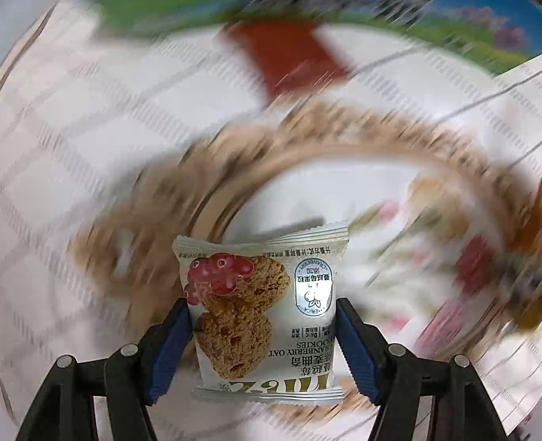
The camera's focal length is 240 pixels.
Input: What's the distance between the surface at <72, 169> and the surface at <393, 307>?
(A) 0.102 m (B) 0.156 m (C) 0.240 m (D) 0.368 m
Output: C
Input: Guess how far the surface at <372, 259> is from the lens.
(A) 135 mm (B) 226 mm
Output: A
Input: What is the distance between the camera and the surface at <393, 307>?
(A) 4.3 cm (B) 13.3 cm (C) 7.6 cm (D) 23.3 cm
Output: B
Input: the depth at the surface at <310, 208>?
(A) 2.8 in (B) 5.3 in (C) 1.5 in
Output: B
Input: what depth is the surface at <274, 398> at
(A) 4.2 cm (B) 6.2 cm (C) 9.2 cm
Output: C
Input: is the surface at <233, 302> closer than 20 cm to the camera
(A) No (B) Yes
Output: B
